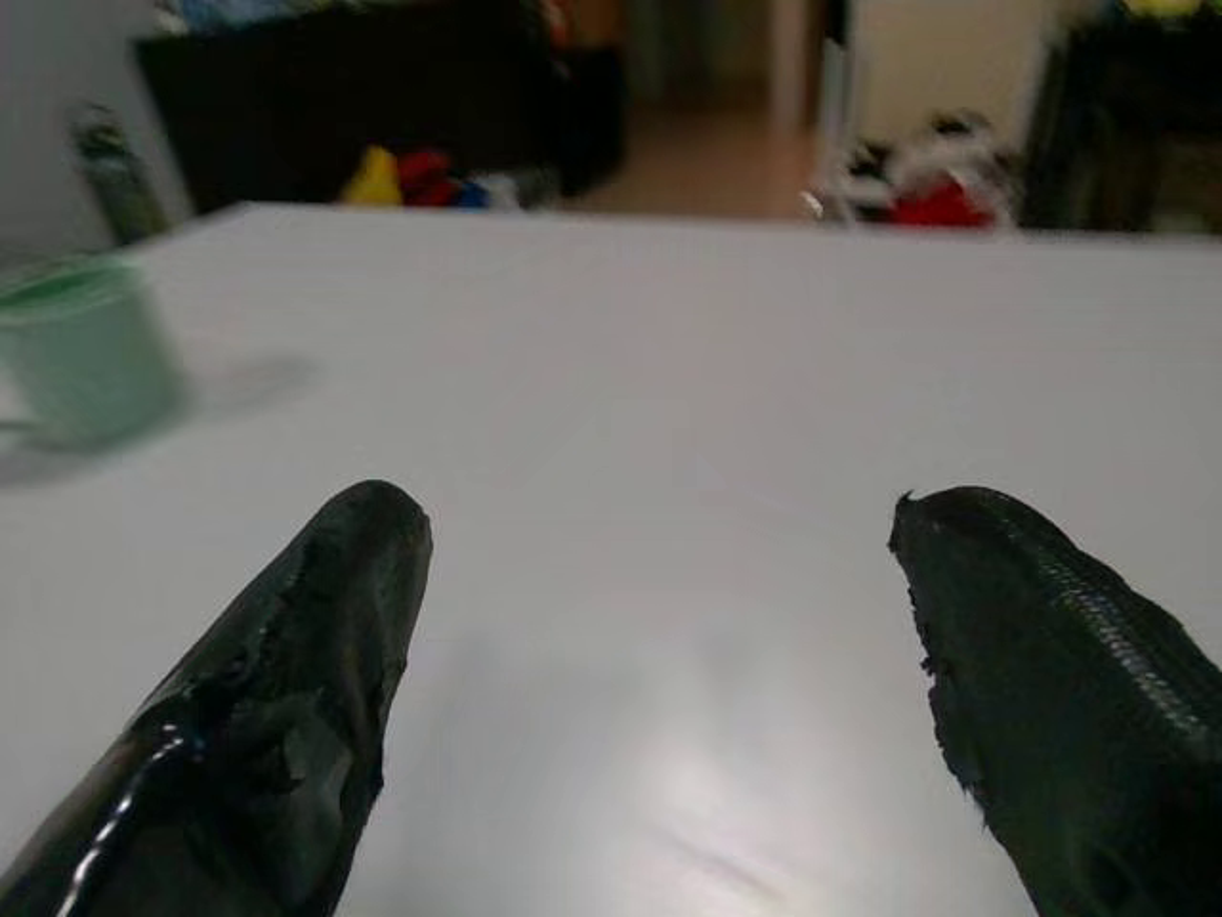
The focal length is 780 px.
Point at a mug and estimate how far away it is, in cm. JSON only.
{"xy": [77, 354], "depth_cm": 39.6}
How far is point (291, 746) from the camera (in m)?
0.064
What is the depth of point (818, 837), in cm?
19.6
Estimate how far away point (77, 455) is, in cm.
40.1
